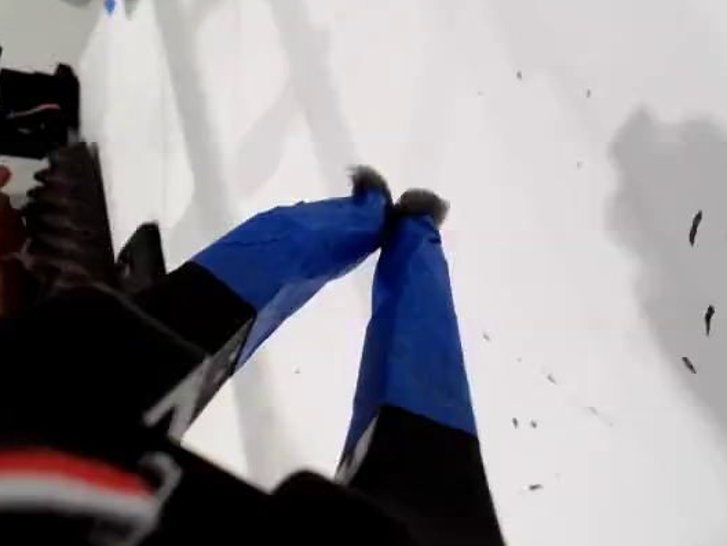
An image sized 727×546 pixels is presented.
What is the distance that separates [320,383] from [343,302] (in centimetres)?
6.4

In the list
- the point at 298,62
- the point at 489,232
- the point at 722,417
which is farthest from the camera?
the point at 298,62

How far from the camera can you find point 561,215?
0.926 ft

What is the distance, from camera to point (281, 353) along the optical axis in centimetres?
50.0

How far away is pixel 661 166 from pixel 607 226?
3.1 centimetres

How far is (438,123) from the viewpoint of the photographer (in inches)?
13.63

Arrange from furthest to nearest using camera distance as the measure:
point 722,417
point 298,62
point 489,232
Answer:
point 298,62 → point 489,232 → point 722,417

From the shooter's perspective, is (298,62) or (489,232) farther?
(298,62)

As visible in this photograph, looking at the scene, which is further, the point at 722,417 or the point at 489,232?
the point at 489,232

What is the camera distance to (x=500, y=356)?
314mm

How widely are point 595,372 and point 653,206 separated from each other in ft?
0.231

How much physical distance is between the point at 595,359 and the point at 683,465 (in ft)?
0.164

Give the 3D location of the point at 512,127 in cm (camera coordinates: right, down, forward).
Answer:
(6.7, -6.6, 30.3)

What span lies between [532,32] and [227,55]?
1.108 feet

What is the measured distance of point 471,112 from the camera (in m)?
0.325

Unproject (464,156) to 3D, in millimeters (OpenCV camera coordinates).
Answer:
(50, -57, 330)

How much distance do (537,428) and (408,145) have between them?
0.538 ft

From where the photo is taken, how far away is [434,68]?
0.346 metres

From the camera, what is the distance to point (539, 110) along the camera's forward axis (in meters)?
0.289

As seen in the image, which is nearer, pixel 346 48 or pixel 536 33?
pixel 536 33

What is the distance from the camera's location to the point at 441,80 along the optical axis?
343mm

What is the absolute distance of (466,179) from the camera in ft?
1.085

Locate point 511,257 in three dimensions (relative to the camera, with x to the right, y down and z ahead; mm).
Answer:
(68, -7, 307)
